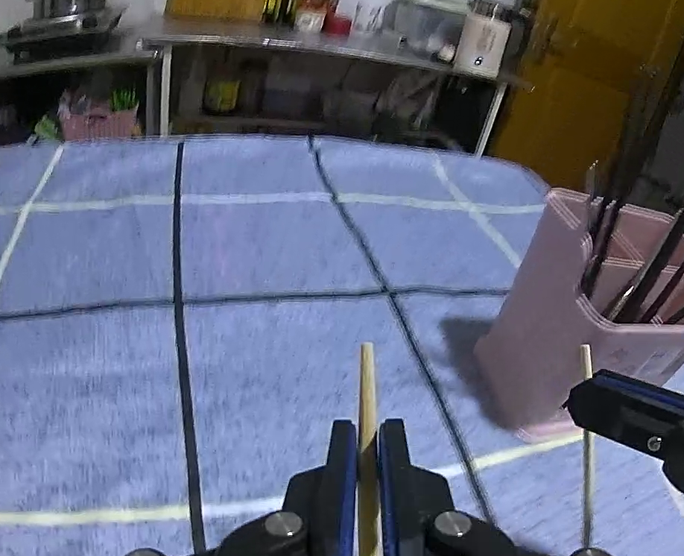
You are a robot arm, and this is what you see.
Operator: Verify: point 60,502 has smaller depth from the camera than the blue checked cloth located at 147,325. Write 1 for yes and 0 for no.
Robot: 1
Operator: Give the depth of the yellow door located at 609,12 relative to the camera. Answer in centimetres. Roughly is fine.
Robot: 126 centimetres.
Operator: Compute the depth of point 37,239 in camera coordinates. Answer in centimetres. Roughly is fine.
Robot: 34 centimetres.
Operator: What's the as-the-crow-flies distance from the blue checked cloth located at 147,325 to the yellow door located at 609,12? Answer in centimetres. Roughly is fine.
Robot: 178 centimetres.
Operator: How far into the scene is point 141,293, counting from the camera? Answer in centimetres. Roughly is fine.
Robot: 32 centimetres.
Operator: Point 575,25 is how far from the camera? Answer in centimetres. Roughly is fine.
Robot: 128 centimetres.
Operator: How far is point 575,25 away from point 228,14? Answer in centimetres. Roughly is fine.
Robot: 117 centimetres.
